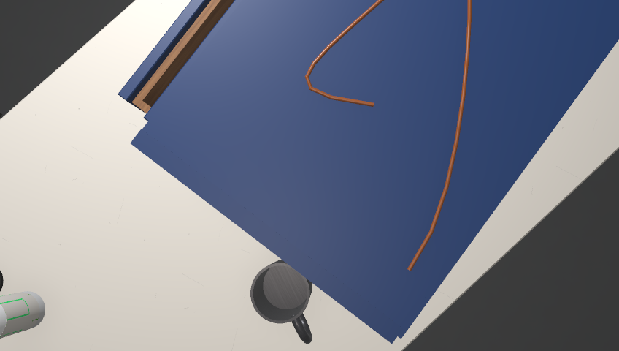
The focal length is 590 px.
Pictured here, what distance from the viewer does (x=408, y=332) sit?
0.753 metres

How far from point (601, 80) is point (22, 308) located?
2.585ft

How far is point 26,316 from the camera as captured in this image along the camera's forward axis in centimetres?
72.4

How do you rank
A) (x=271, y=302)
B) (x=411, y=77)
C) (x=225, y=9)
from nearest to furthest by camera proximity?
(x=411, y=77) → (x=225, y=9) → (x=271, y=302)

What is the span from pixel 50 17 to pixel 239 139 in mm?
1516

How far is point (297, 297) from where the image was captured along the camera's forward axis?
0.758 m

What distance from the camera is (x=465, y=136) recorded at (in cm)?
48.2

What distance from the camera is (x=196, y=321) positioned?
2.505 ft

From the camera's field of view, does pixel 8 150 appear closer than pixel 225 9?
No

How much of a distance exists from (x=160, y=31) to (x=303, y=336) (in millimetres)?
445

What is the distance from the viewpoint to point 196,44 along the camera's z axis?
0.648m

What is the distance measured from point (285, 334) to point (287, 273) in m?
0.077

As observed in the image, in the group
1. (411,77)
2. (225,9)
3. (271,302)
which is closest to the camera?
(411,77)

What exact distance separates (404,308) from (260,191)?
0.148 m

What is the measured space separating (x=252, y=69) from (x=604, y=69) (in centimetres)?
52.3

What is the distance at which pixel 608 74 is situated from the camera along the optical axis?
30.54 inches

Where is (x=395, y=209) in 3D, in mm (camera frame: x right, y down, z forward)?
(70, 27, 478)

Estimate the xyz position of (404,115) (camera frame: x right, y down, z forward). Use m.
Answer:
(0.078, -0.049, 0.485)

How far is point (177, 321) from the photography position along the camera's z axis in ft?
2.508

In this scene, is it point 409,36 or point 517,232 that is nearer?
point 409,36

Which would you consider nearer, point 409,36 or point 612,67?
point 409,36

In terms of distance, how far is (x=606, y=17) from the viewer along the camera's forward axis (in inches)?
19.17

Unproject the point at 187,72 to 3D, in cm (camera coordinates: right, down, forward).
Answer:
(-10.2, -8.6, 49.5)
